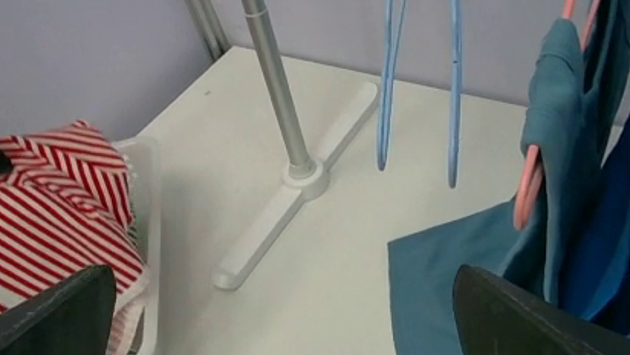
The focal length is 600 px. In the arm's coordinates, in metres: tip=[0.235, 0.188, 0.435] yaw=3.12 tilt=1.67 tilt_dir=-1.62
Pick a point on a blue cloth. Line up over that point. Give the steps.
Blue cloth: at (577, 87)
Where the gripper would land: below the image
Offset right in the image: about 0.124 m
Offset up in the image: about 0.150 m
Image right, in the arm's axes = (cos(yaw), sin(yaw)) = (cos(3.12), sin(3.12)) = (-1.000, 0.022)
Image up, in the arm's axes = (-sin(yaw), cos(yaw)) = (-0.022, -1.000)
Move = offset right * image right + offset up * image up = 0.124 * (-1.000, 0.022) + 0.150 * (-0.022, -1.000) = (-0.127, -0.147) m
New position = tip + move = (0.235, 0.188) + (-0.127, -0.147) = (0.108, 0.041) m
Distance to move = sqrt((-0.127)^2 + (-0.147)^2) = 0.194 m
Lined up to begin with (within 0.02 m)? 0.194 >= 0.02, so no
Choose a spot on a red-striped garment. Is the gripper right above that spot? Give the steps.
Red-striped garment: at (46, 219)
Where the gripper would land: below the image
Offset right in the image: about -0.278 m
Offset up in the image: about 0.278 m
Image right, in the arm's axes = (cos(yaw), sin(yaw)) = (cos(3.12), sin(3.12)) = (-1.000, 0.022)
Image up, in the arm's axes = (-sin(yaw), cos(yaw)) = (-0.022, -1.000)
Move = offset right * image right + offset up * image up = -0.278 * (-1.000, 0.022) + 0.278 * (-0.022, -1.000) = (0.272, -0.284) m
New position = tip + move = (0.235, 0.188) + (0.272, -0.284) = (0.507, -0.096) m
Distance to move = sqrt(0.272^2 + (-0.284)^2) = 0.393 m
Lined up (within 0.02 m)? 0.393 >= 0.02, so no
